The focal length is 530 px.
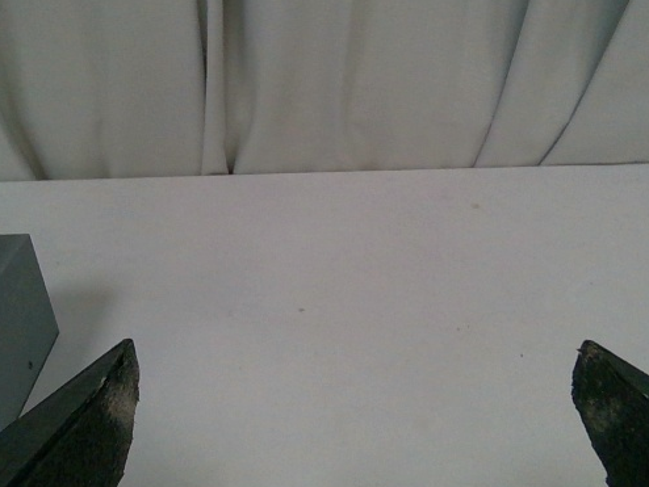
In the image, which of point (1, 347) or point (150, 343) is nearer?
point (1, 347)

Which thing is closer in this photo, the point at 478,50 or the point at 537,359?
the point at 537,359

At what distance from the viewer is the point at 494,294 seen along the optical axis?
42.0cm

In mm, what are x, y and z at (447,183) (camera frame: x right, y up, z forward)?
(138, 68, 595)

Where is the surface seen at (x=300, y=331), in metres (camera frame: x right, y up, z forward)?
(-0.018, -0.063, 0.375)

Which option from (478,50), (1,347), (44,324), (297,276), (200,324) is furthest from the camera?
(478,50)

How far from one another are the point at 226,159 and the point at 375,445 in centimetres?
38.1

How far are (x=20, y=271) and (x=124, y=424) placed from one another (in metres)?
0.262

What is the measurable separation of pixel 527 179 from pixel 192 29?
0.397m

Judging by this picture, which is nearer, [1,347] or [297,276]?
[1,347]

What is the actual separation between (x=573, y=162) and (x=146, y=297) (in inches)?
20.24

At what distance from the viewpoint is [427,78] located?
0.547 metres

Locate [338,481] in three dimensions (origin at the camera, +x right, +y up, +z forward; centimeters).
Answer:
(0.7, -12.4, 27.3)

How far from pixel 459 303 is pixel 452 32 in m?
0.281

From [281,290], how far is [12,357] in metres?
0.193

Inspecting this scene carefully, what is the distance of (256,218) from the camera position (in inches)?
20.20

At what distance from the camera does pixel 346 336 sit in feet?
1.217

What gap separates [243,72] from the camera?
1.688 ft

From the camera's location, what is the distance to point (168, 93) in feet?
1.669

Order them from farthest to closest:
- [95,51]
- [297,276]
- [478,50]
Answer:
1. [478,50]
2. [95,51]
3. [297,276]

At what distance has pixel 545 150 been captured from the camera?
2.045 ft

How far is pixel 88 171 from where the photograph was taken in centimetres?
57.1

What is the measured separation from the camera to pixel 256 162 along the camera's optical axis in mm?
585
